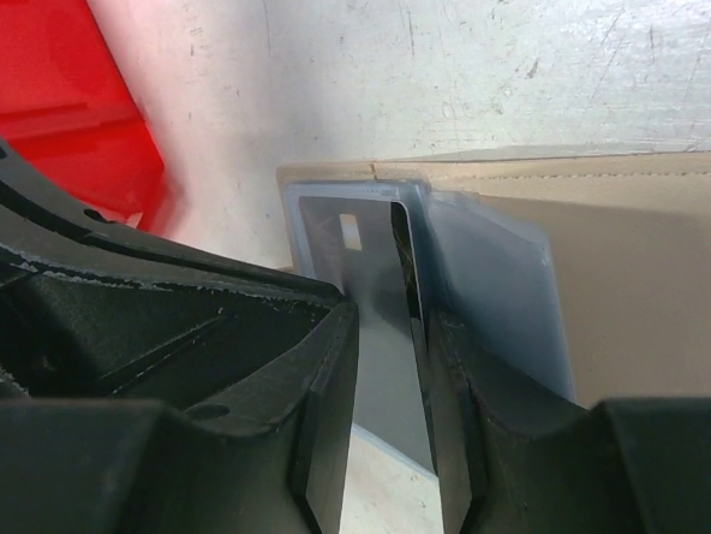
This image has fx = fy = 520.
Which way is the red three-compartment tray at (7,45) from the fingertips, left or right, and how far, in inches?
left by 7.7 in
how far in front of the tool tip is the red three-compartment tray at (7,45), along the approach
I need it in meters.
around 0.166 m
